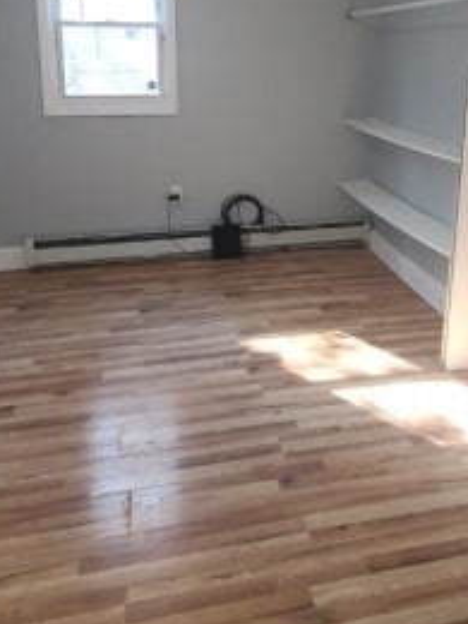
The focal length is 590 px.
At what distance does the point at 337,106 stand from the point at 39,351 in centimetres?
243

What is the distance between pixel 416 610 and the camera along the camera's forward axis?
1756 mm

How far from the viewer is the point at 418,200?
11.2ft

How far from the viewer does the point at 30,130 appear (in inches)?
144

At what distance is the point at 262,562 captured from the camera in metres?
1.91

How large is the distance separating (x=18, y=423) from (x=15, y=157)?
1.91 meters

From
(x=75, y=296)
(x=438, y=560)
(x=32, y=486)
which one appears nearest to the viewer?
(x=438, y=560)

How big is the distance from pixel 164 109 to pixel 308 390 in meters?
2.12

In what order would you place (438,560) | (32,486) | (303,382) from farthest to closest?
1. (303,382)
2. (32,486)
3. (438,560)

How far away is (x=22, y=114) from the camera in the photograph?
142 inches

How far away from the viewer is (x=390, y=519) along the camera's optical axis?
203 centimetres

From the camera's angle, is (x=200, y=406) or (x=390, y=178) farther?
(x=390, y=178)

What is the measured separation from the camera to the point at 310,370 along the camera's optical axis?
2.79 m

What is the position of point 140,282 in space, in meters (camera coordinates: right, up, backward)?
(-0.57, 0.23, -3.75)

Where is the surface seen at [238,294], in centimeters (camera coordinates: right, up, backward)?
(4, 15, -356)

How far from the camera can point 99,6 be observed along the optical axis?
3435 mm

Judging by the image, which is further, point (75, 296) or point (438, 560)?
point (75, 296)

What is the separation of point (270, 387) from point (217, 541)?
802mm

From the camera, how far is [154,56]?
3.59 m

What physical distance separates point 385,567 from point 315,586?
0.21 m

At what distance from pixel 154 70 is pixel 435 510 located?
2.95 metres

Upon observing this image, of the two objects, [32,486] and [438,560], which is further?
[32,486]

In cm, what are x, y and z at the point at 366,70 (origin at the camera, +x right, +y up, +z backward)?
(93, 169, -377)
